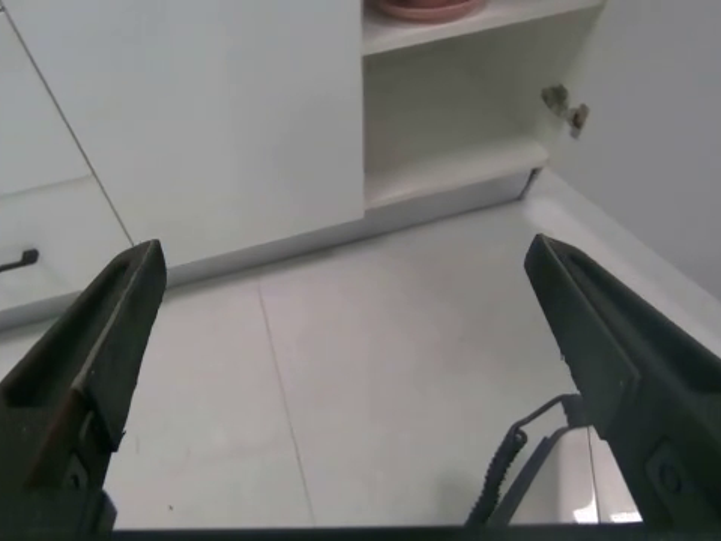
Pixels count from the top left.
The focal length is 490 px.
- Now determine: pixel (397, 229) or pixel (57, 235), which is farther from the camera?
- pixel (397, 229)
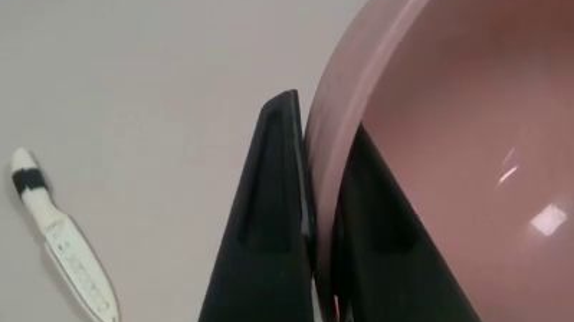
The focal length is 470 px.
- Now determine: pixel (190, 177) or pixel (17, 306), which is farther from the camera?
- pixel (190, 177)
